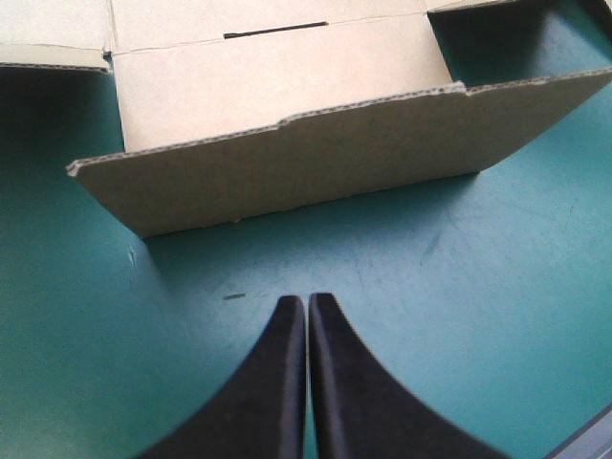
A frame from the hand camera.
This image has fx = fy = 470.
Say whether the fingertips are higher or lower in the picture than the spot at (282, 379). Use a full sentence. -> The fingertips are higher in the picture.
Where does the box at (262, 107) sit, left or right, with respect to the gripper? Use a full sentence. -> For alignment with the box at (262, 107), the direction of travel is left.
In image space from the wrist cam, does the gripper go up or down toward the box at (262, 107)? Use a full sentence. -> From the wrist cam's viewpoint, getting the tool on the box at (262, 107) means going up.
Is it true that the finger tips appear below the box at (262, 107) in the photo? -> Yes.
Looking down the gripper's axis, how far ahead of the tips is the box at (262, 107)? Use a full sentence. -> Along where the gripper points, the separation between its tips and the box at (262, 107) is 15.4 cm.
